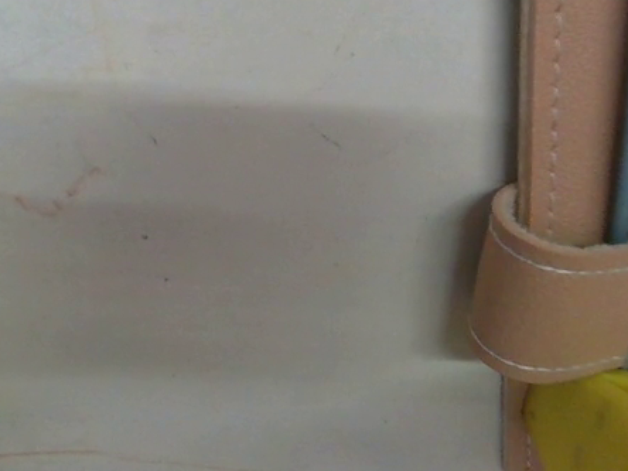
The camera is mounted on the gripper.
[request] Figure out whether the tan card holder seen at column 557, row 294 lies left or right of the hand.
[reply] right
